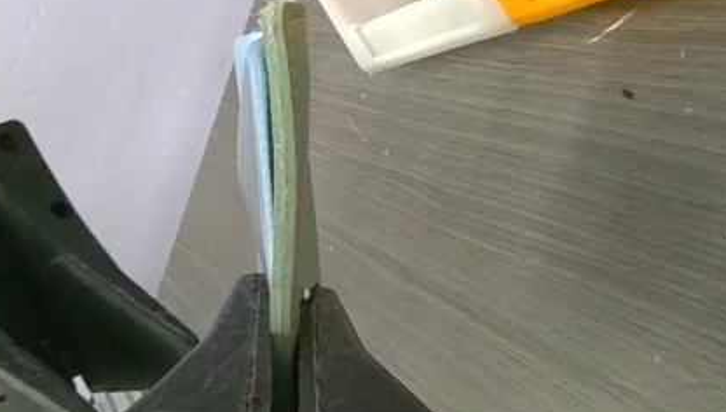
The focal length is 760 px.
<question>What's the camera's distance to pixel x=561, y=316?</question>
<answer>roughly 32.6 cm</answer>
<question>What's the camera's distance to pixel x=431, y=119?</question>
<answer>roughly 43.3 cm</answer>
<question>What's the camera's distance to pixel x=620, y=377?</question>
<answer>roughly 29.7 cm</answer>
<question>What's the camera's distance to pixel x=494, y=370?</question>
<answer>roughly 34.9 cm</answer>
